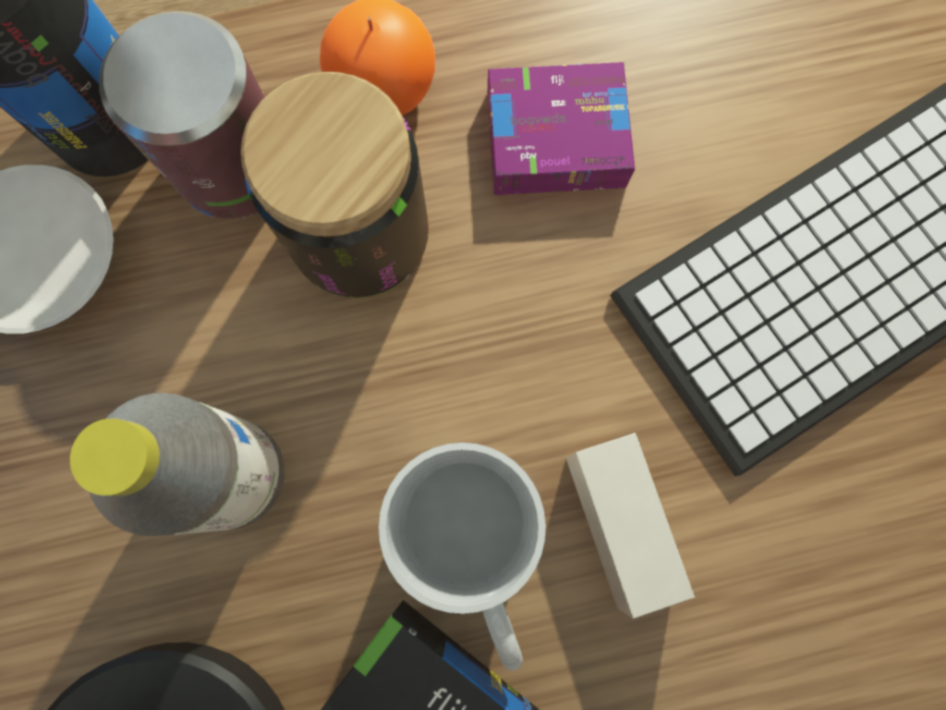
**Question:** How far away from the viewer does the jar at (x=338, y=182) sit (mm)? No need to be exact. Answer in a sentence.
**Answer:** The depth of the jar at (x=338, y=182) is 371 millimeters.

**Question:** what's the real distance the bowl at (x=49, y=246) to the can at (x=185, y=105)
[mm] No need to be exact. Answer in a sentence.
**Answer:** Between the bowl at (x=49, y=246) and the can at (x=185, y=105), the distance is 164 millimeters.

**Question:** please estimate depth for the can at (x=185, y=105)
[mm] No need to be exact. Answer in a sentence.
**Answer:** The scene depth at the can at (x=185, y=105) is 389 millimeters.

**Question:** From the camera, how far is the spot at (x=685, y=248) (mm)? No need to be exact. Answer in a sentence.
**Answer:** The camera sees the spot at (x=685, y=248) at a depth of 476 millimeters.

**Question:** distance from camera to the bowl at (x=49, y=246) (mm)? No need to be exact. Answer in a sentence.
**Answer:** The image puts the bowl at (x=49, y=246) at a depth of 486 millimeters.

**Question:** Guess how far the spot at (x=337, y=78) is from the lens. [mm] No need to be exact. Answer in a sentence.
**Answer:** Relative to the camera, the spot at (x=337, y=78) sits at a depth of 381 millimeters.

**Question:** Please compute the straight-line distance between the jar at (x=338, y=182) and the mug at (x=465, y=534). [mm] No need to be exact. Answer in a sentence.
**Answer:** As the crow flies, the jar at (x=338, y=182) to the mug at (x=465, y=534) is 211 millimeters.

